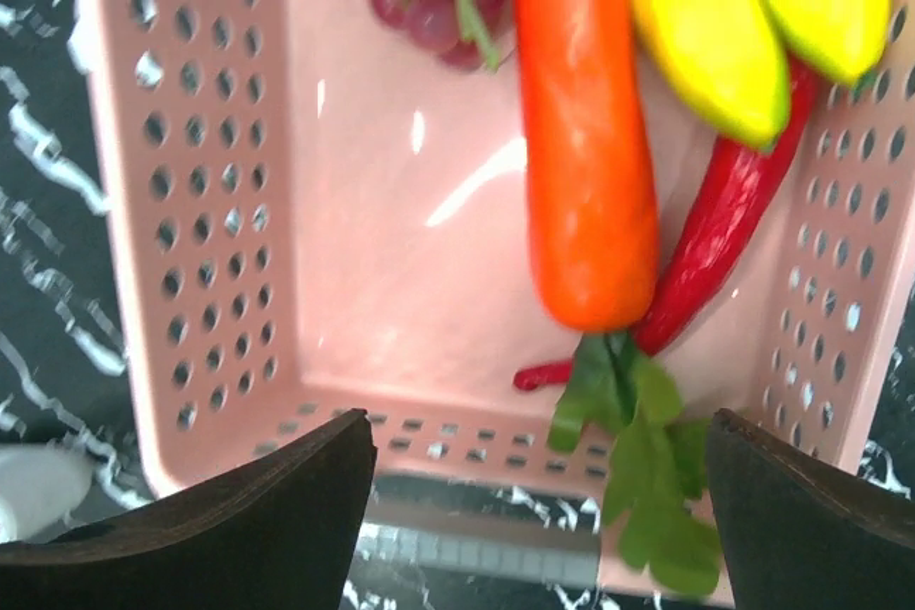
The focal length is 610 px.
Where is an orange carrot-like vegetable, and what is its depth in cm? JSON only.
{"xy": [590, 191], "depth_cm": 17.9}
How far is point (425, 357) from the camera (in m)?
0.256
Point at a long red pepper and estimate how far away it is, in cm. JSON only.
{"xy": [744, 172], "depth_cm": 19.5}
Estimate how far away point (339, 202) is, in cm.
24.0
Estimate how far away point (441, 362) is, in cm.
25.6
